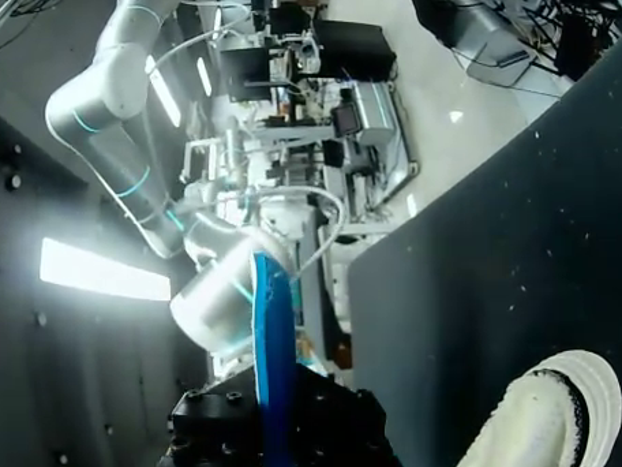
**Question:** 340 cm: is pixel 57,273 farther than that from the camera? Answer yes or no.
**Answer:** No.

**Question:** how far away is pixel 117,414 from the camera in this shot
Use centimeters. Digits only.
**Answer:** 255.5

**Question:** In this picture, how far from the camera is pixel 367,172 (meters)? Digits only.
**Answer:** 2.288

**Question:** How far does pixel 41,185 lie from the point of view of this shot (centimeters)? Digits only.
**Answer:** 170.9

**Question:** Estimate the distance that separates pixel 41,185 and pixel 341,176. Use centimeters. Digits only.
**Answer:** 307.7

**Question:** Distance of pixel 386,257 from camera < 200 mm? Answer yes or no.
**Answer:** No.

